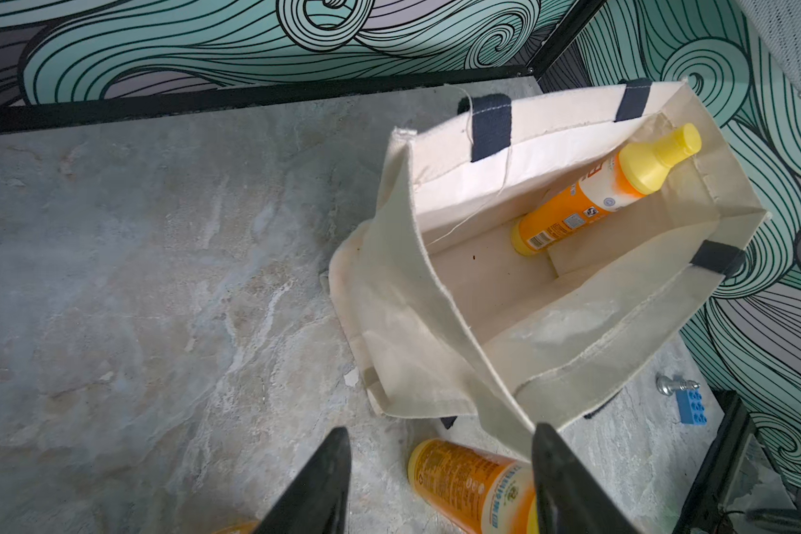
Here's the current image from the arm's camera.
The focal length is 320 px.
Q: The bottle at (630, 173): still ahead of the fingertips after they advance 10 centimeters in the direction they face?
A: yes
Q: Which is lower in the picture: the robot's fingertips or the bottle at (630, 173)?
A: the robot's fingertips
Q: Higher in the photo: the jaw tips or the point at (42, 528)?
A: the jaw tips
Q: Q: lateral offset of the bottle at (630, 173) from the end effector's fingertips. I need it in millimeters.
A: right by 189 millimeters
